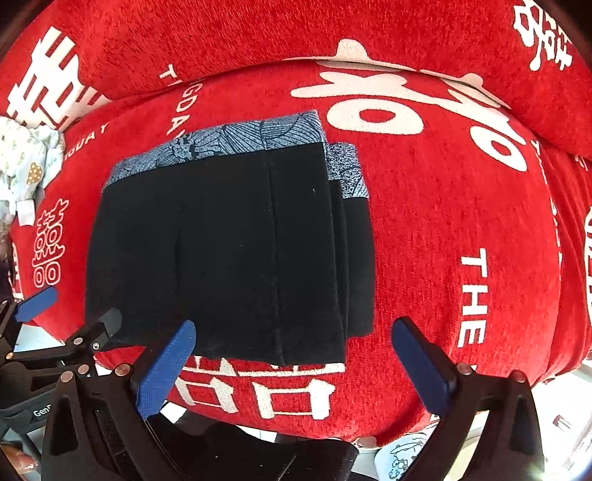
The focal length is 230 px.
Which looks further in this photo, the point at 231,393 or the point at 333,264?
the point at 231,393

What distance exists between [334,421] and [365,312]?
15.2 cm

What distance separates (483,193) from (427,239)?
0.11 m

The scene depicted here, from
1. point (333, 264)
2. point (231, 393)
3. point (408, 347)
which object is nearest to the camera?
point (408, 347)

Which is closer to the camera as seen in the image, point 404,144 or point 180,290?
point 180,290

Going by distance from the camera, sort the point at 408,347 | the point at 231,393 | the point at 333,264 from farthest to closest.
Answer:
the point at 231,393
the point at 333,264
the point at 408,347

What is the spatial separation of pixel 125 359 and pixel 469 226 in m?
0.48

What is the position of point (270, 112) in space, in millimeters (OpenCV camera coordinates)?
(-32, -160, 263)

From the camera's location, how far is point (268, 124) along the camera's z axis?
0.17 m

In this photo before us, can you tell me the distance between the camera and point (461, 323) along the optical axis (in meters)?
0.19

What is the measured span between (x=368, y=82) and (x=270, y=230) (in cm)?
25.9

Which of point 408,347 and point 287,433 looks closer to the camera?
point 408,347

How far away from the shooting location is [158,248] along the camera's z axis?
0.17 metres

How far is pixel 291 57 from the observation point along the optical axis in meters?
0.25

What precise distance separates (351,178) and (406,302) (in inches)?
5.02

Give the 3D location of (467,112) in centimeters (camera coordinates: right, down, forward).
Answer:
(25.5, -19.5, 24.2)

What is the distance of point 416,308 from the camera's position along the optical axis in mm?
202

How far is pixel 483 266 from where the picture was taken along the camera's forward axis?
200 millimetres

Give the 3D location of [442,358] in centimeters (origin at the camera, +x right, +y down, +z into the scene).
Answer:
(5.6, 4.4, 6.8)

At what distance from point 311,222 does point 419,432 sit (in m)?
0.30

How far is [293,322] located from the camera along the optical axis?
6.08 inches

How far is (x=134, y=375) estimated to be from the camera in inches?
2.33

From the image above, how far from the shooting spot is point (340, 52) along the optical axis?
23.4 centimetres
